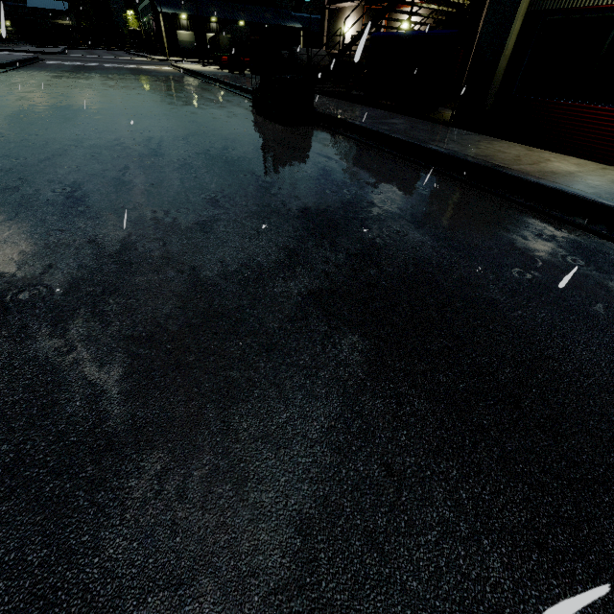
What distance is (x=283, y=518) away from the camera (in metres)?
1.37

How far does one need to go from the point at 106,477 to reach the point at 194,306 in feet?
4.24

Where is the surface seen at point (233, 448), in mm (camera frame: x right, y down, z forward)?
(-382, 736, 1597)

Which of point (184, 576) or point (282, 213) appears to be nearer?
point (184, 576)

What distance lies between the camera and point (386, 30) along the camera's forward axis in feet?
67.5

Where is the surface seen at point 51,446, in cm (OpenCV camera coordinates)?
(-129, 71, 155)

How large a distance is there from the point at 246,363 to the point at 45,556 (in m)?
1.21

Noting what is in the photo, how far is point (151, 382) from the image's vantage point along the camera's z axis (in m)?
1.88

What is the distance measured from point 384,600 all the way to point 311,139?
27.8 feet

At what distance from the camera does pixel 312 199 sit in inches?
176

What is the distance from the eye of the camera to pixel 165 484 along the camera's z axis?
4.74 ft

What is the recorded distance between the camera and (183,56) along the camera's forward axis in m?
54.9

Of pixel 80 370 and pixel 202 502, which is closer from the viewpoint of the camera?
pixel 202 502

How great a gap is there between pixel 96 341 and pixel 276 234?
209 centimetres

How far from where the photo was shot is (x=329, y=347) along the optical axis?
2193 mm

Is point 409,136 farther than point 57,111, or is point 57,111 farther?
point 57,111

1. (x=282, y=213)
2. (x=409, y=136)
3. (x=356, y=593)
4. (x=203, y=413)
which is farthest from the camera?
(x=409, y=136)

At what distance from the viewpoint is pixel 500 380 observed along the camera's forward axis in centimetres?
205

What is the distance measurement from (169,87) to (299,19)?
66981 millimetres

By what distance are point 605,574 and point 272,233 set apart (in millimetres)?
3414

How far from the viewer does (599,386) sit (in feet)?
6.77

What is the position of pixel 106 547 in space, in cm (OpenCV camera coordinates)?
(-82, 98, 125)

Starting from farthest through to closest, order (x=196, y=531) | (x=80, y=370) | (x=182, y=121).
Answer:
(x=182, y=121) > (x=80, y=370) > (x=196, y=531)
